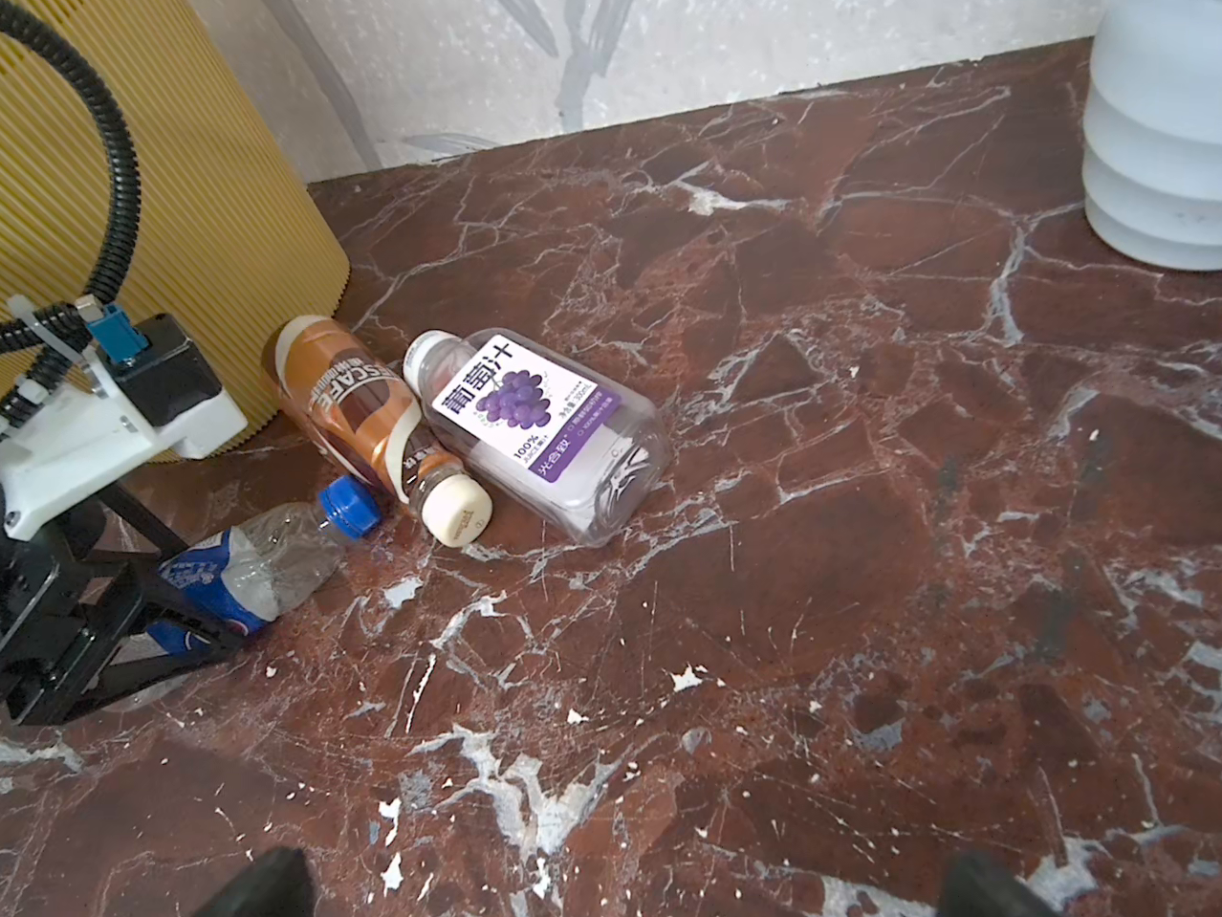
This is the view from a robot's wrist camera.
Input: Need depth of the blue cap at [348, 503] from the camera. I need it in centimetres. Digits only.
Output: 33.4
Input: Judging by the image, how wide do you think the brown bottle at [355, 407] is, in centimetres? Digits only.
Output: 5.0
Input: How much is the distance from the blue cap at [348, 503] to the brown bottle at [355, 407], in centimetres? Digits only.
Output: 4.6
